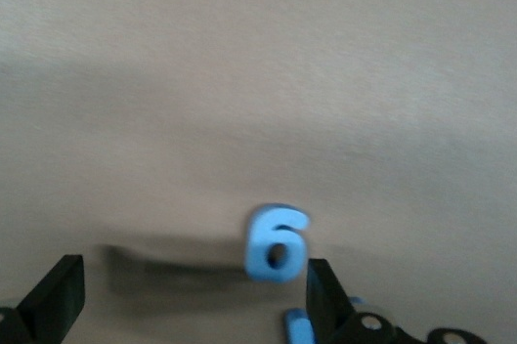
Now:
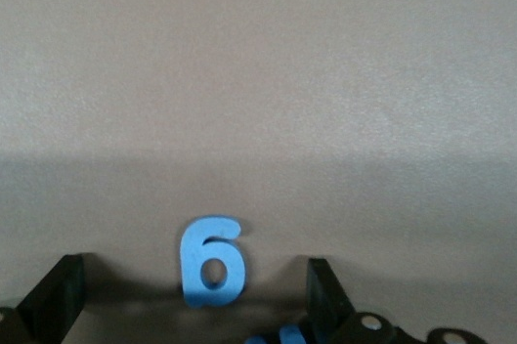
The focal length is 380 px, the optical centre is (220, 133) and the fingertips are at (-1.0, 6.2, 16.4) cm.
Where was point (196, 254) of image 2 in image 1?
[264, 238]
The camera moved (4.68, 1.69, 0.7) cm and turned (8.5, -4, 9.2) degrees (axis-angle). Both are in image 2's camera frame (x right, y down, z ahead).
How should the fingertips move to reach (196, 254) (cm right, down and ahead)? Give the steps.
In image 1: (264, 238)
Lens distortion: small
With the camera's turn undone = (264, 238) rotated by (-8.5, 4, -9.2) degrees = (316, 292)
Disparity in x = 316 - 196 = 120 px
Pixels from centre = 316 - 220 = 96 px
Depth = (focal length * move right - pixels from centre * move ahead) / disparity = (380 * 4.68 - 96 * 0.7) / 120 = (1778.4 - 67.2) / 120 = 1711.2 / 120 = 14.3 cm
Right of the camera = (x - centre x) * depth / focal length = (196 - 220) * 14.3 / 380 = -0.9 cm
Down from the camera = (y - centre y) * depth / focal length = (254 - 133) * 14.3 / 380 = 4.6 cm
From the fingertips = (right, down, depth) - fingertips = (-0.9, 4.6, 14.3) - (-1.0, 6.2, 16.4) = (0.1, -1.6, -2.1) cm
Would the fingertips close on that exact spot? no
